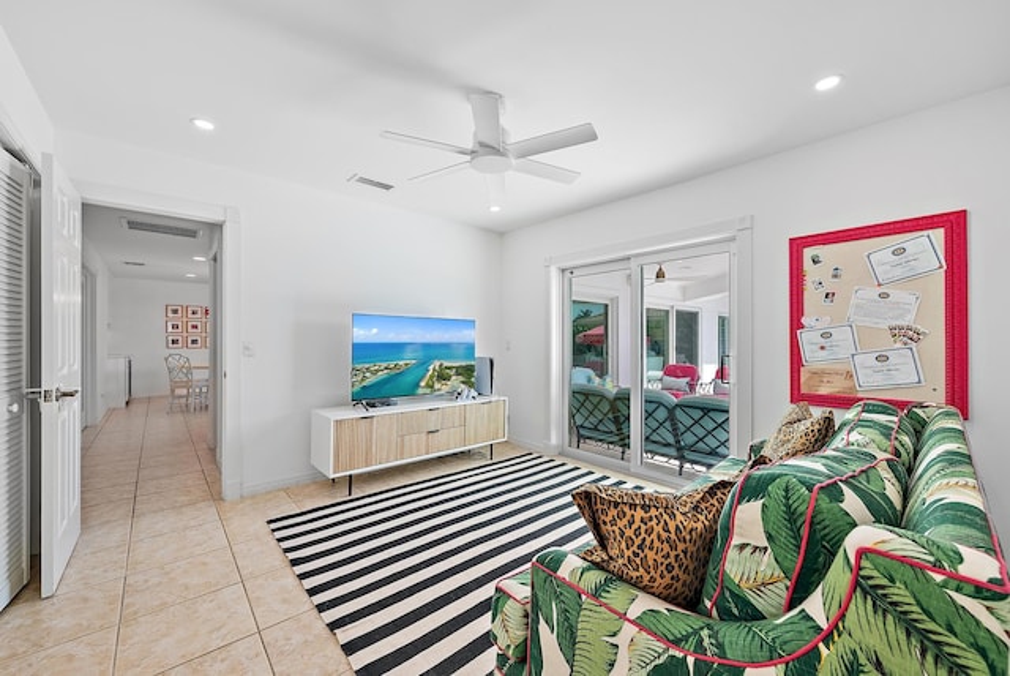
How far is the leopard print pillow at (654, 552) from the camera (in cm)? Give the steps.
Edges: (572, 494), (730, 494)
True size: about 35.0 cm
Apparent size = 730 - 572 = 158 px
Focal length: about 440 px
Distance from the camera = focal length * true size / apparent size = 440 * 35.0 / 158 = 97.5 cm
